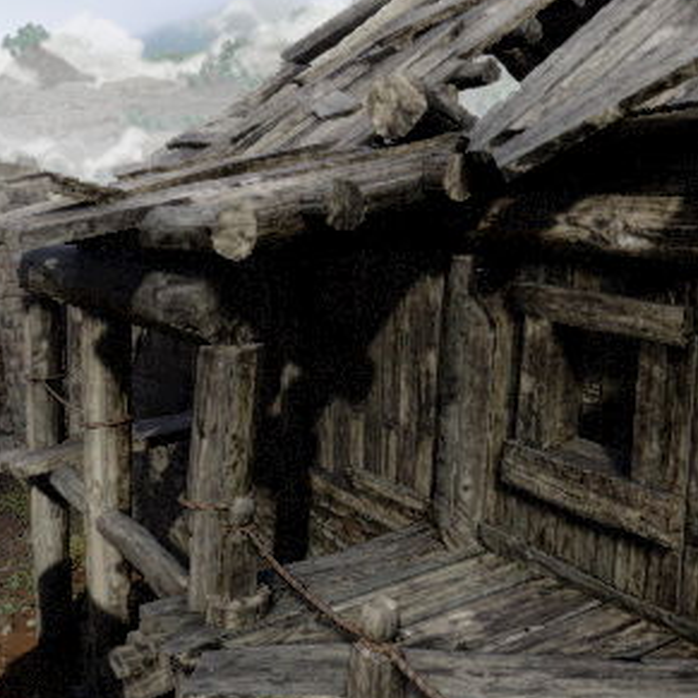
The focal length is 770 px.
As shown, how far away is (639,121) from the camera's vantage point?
4.52 m

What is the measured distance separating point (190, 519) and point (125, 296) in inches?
71.5

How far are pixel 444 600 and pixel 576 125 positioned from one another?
10.2 ft

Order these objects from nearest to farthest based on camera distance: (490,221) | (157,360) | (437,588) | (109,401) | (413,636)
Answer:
(413,636) < (437,588) < (490,221) < (109,401) < (157,360)

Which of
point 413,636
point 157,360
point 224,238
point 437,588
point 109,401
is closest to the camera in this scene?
point 224,238

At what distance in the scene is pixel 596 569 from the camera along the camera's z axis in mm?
5245

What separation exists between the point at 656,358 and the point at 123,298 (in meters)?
3.72

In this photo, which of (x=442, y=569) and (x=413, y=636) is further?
(x=442, y=569)

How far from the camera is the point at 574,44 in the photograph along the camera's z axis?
5.92m

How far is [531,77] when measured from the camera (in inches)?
227

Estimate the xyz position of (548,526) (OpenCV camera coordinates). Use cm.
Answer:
(142, 130, 557)

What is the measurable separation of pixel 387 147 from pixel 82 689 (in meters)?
6.25

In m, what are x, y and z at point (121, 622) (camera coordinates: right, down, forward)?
(-2.19, 2.63, 7.04)

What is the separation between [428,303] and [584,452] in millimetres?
1755

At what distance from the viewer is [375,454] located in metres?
7.08

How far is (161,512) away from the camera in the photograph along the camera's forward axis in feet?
37.9

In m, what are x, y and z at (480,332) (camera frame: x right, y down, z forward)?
(0.99, -0.11, 5.95)

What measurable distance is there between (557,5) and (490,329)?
12.8 ft

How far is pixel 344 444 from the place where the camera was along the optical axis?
747 cm

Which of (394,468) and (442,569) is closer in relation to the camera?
(442,569)

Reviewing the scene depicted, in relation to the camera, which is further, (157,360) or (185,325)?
(157,360)

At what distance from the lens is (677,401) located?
15.7 ft

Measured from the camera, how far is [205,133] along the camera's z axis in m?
11.9
